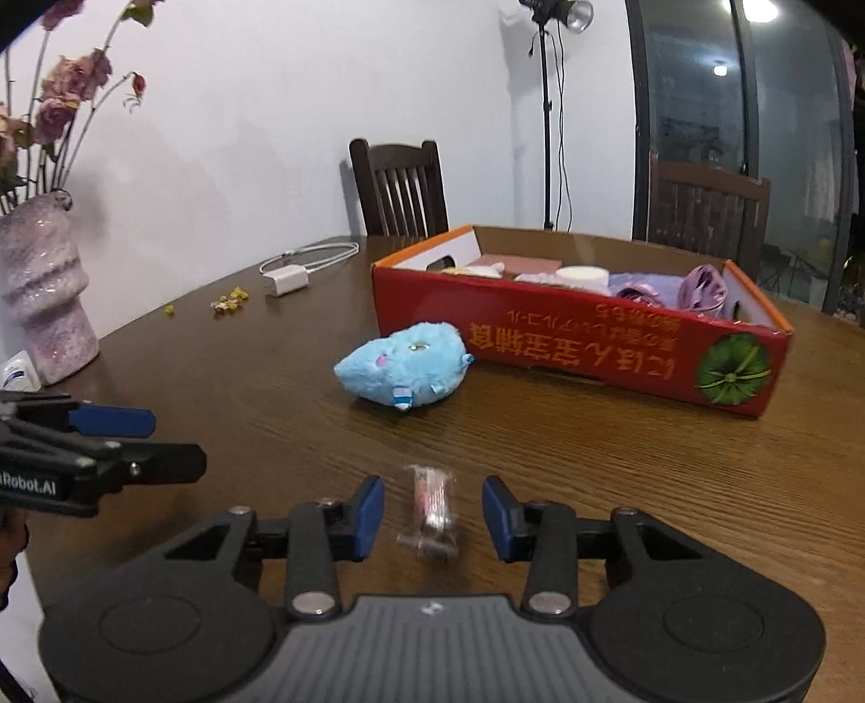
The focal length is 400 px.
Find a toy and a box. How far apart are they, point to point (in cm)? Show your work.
Toy: pixel (416, 367), depth ≈ 24.3 cm
Box: pixel (725, 364), depth ≈ 21.8 cm
Gap in the image plane ≈ 20.7 cm
Depth gap = 24.3 - 21.8 = 2.5 cm
Distance = sqrt(gap in the image plane^2 + depth gap^2) = sqrt(20.7^2 + 2.5^2) = 20.9 cm
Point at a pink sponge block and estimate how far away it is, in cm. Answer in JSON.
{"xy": [514, 264], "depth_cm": 43.8}
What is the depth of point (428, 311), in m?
0.31
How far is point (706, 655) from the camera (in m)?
0.04
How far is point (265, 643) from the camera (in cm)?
4.3
